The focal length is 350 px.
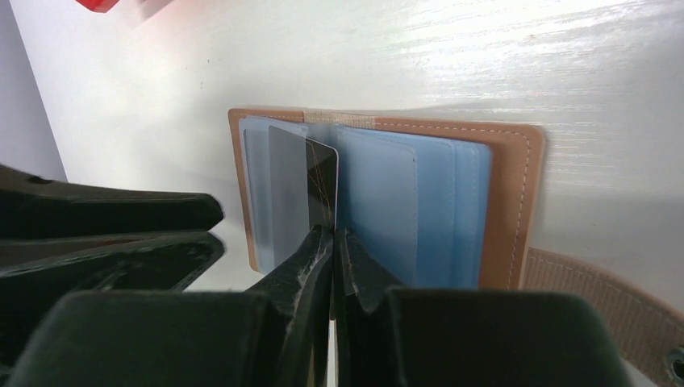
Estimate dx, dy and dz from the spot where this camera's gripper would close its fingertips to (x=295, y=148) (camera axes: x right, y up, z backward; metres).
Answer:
(-0.018, 0.038, -0.010)

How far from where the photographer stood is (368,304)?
66 millimetres

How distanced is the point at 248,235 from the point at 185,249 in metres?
0.078

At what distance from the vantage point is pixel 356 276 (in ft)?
0.291

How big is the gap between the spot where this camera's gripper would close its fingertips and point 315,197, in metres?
0.019

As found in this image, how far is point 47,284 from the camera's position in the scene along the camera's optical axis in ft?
0.430

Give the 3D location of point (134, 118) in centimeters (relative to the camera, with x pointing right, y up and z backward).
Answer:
(-18.1, 6.5, -30.5)

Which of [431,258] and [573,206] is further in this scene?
[431,258]

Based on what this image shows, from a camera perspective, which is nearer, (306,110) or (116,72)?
(306,110)

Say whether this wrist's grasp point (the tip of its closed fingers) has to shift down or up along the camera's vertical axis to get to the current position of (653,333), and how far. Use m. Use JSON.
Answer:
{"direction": "down", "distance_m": 0.022}

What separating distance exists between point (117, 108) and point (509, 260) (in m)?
0.353

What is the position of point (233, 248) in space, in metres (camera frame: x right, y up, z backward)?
(-0.076, -0.041, -0.251)

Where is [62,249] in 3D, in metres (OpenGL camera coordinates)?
(-0.105, -0.022, -0.130)

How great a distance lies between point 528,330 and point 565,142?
0.090 metres

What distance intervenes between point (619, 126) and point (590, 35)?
2.6cm

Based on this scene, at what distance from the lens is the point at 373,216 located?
0.454ft

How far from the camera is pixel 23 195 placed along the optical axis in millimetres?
146

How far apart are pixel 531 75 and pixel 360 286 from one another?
0.080 metres

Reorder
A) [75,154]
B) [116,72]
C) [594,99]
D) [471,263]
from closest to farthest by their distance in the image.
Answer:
[594,99] < [471,263] < [116,72] < [75,154]

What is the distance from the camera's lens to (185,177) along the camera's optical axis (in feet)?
0.883

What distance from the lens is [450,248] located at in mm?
122

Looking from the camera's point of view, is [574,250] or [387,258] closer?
[574,250]

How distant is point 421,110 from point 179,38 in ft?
0.581

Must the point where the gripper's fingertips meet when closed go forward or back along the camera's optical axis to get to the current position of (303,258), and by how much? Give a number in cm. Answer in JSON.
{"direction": "back", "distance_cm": 4.7}

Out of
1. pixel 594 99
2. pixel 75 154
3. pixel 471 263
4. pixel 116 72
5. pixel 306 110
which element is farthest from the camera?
pixel 75 154

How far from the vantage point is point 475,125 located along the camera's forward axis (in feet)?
0.383

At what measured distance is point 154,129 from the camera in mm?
283
